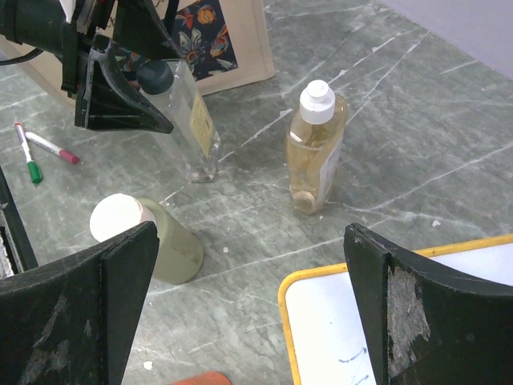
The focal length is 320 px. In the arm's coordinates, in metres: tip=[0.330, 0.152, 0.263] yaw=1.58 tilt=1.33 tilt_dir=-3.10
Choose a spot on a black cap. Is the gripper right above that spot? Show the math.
Black cap: at (154, 75)
Going straight down, the gripper lands at: (288, 295)
Gap right in the picture ≈ -0.116 m
Gap up in the picture ≈ 0.186 m
Picture right, in the arm's axes = (cos(yaw), sin(yaw)) = (cos(1.58), sin(1.58)) = (-0.009, 1.000)
Picture up, in the arm's axes = (-sin(yaw), cos(yaw)) = (-1.000, -0.009)
Move = gap right × picture right + gap up × picture up = -0.116 × (-0.009, 1.000) + 0.186 × (-1.000, -0.009) = (-0.185, -0.118) m
Goal = tip + move = (0.330, 0.152) + (-0.185, -0.118) = (0.145, 0.034) m
Length of the move = √((-0.185)² + (-0.118)²) = 0.219 m
Lined up (within 0.02 m)? 0.219 ≥ 0.02, so no
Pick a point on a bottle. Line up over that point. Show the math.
Bottle: at (316, 128)
Going straight down, the gripper lands at: (288, 295)
Gap right in the picture ≈ 0.038 m
Gap up in the picture ≈ 0.123 m
Picture right, in the arm's axes = (cos(yaw), sin(yaw)) = (cos(1.58), sin(1.58)) = (-0.009, 1.000)
Picture up, in the arm's axes = (-sin(yaw), cos(yaw)) = (-1.000, -0.009)
Move = gap right × picture right + gap up × picture up = 0.038 × (-0.009, 1.000) + 0.123 × (-1.000, -0.009) = (-0.123, 0.037) m
Goal = tip + move = (0.330, 0.152) + (-0.123, 0.037) = (0.207, 0.189) m
Length of the move = √((-0.123)² + 0.037²) = 0.128 m
Lined up before moving (within 0.02 m)? 0.128 ≥ 0.02, so no
